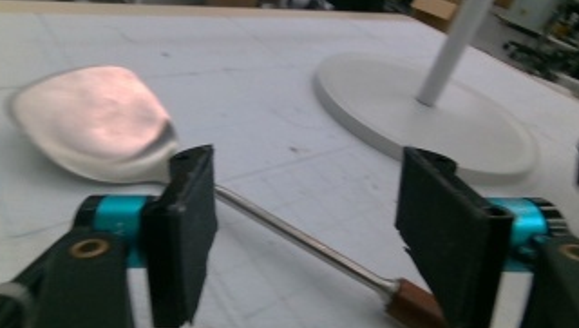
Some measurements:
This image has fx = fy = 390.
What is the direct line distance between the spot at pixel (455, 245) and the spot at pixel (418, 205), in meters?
around 0.017 meters

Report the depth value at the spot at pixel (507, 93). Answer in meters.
around 0.509 meters

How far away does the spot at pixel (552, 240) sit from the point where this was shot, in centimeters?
around 7.1 centimeters

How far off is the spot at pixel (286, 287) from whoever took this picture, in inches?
around 7.1 inches

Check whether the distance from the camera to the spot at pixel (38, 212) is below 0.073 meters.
no

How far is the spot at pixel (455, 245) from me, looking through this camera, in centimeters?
around 8.1 centimeters

